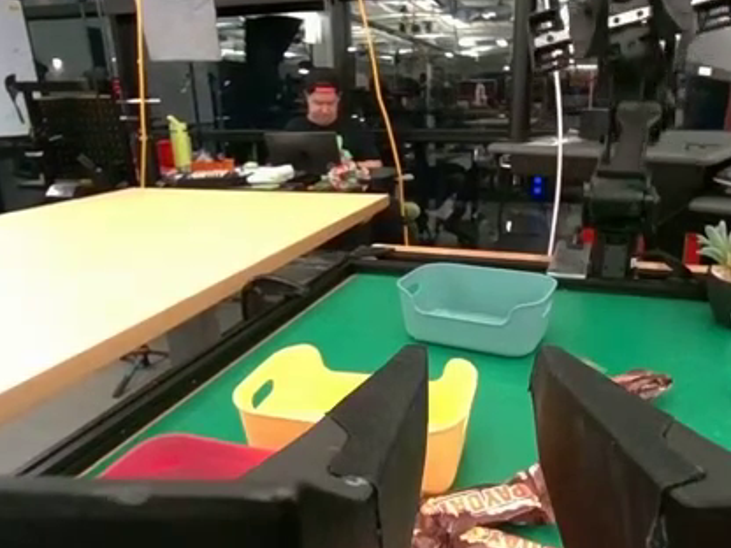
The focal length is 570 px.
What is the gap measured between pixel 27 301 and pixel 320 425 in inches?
29.33

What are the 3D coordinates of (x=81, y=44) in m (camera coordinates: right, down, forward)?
(-1.543, -1.255, 3.269)

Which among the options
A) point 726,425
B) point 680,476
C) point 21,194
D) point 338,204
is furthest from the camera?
point 21,194

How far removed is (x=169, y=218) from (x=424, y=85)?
8.056ft

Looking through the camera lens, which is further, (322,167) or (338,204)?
(322,167)

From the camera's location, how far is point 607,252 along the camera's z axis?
710 millimetres

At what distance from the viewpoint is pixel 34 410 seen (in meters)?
0.519

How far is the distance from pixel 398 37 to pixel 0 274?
9.504 ft

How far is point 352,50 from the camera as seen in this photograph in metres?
3.152

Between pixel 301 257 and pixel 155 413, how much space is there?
0.552m

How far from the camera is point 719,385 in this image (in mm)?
470

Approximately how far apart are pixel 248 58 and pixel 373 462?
3591 millimetres

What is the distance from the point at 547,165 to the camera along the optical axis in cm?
110.2

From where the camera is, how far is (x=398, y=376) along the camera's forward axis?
0.092 metres

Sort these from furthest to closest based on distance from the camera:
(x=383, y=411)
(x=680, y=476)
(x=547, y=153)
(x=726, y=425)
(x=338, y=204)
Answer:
(x=338, y=204), (x=547, y=153), (x=726, y=425), (x=383, y=411), (x=680, y=476)

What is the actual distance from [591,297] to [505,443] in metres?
0.348

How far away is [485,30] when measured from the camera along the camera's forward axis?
3.114 meters

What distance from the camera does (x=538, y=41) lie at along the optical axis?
0.537 meters

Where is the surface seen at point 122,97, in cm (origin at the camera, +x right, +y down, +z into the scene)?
(-97.3, -71.1, 239.3)

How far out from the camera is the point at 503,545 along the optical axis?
0.291 metres

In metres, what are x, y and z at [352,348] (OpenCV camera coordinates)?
(-0.012, 0.077, 0.588)

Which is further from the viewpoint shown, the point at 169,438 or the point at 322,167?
the point at 322,167

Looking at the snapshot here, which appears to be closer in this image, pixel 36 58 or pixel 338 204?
pixel 338 204
